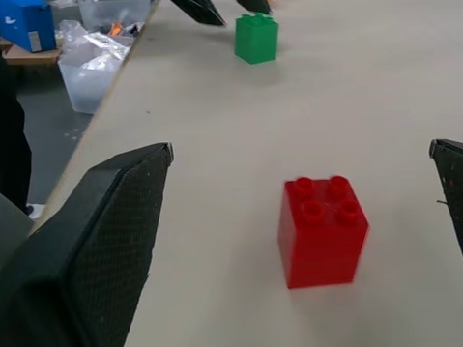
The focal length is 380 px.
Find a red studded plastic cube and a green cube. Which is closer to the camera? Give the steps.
Red studded plastic cube: pixel (323, 221), depth ≈ 15.8 cm
Green cube: pixel (256, 31), depth ≈ 35.8 cm
Comparison: 15.8 < 35.8
Answer: red studded plastic cube
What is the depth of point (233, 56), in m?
0.386
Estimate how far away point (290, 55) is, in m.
0.403
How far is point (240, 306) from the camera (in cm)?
16.0
